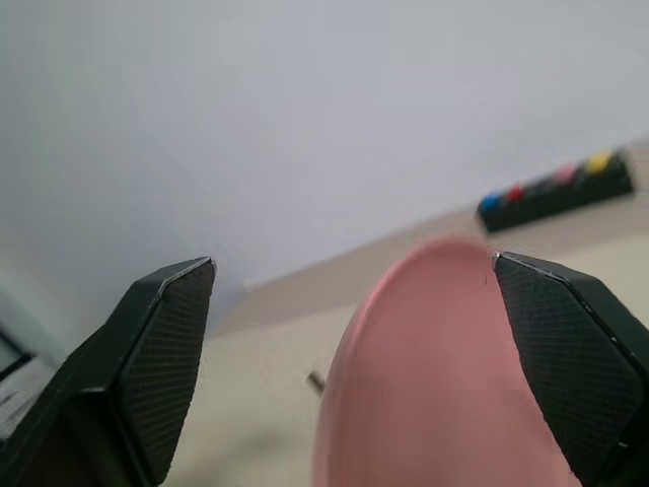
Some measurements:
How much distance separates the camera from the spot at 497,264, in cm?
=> 10.0 cm
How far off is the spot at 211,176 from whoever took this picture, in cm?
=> 84.5 cm
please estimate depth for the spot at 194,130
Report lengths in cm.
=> 80.6 cm
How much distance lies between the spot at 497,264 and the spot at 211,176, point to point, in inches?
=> 31.7 in
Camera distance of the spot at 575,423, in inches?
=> 2.8 in
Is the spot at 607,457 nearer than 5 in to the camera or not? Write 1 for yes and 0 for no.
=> 1
